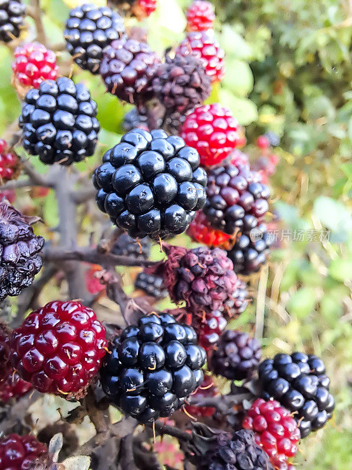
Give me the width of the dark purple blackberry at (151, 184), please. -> 0.018 m
